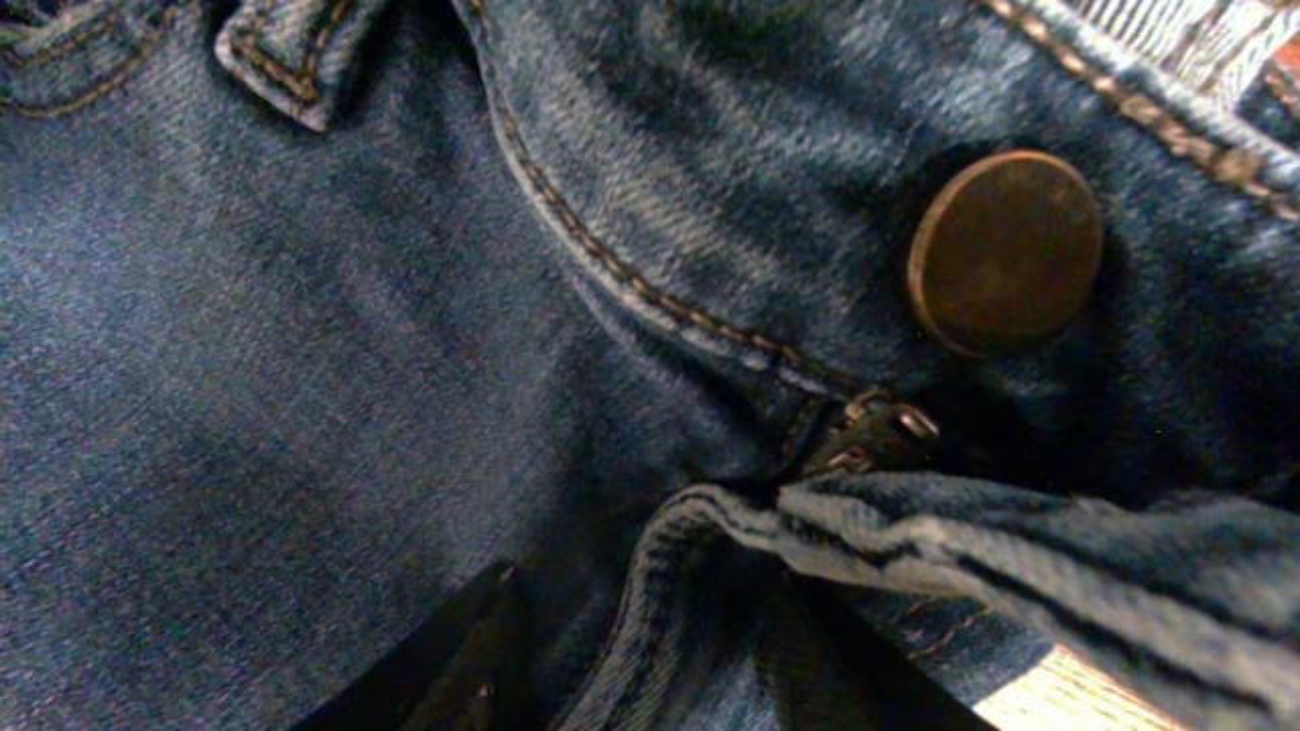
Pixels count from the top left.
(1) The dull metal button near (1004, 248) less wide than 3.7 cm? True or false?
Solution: true
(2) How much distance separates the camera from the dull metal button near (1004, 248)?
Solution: about 8 cm
